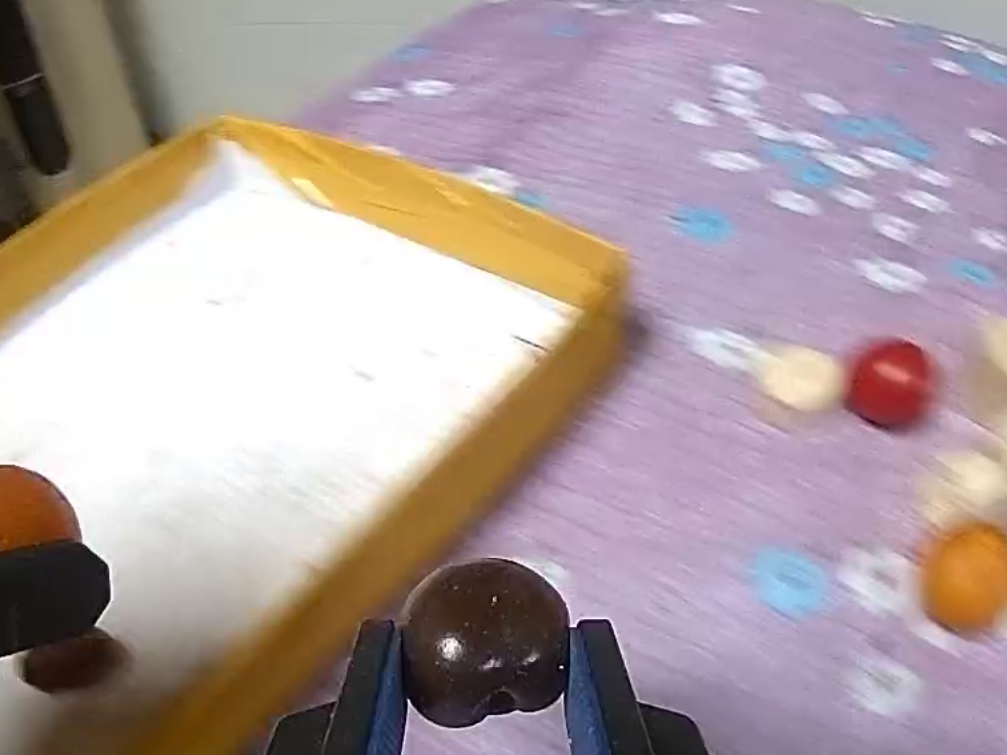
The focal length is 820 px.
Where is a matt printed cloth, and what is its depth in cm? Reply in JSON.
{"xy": [616, 144], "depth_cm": 40.0}
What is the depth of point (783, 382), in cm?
25.6
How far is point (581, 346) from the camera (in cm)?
25.6
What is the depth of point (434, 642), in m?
0.113
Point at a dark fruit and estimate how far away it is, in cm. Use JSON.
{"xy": [486, 638], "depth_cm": 11.2}
